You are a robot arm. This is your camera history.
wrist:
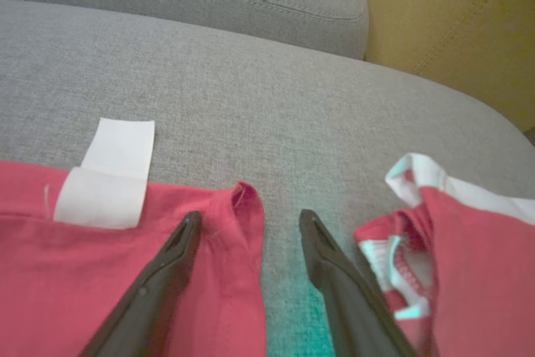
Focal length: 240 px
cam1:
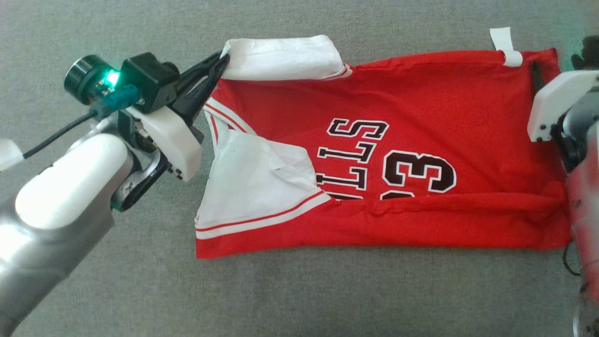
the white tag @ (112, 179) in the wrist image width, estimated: 0.029 m
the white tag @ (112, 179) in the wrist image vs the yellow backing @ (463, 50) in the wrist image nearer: the white tag
